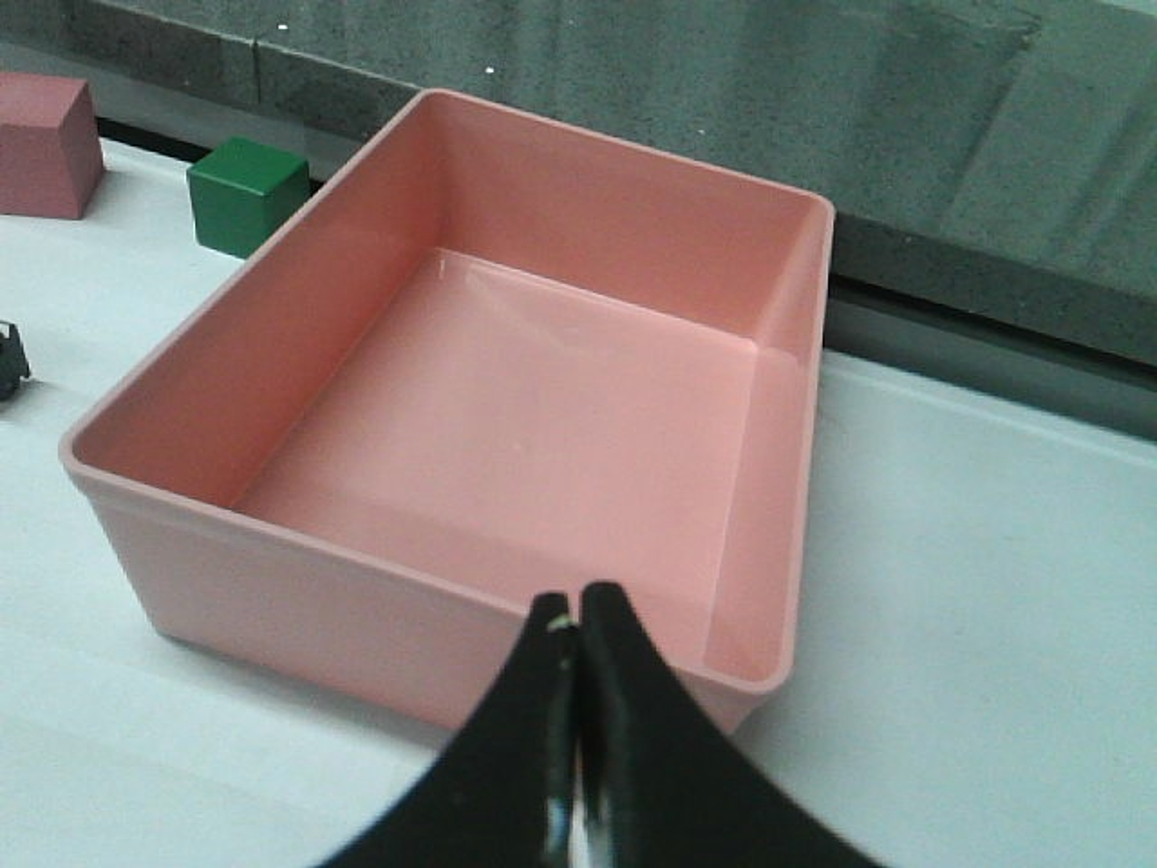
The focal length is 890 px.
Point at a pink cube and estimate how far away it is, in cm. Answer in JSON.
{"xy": [49, 145], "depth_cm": 49.4}
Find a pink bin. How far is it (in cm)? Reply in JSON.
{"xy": [512, 371], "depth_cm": 49.2}
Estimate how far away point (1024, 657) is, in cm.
41.4
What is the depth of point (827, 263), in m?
0.449
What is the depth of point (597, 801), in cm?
9.0
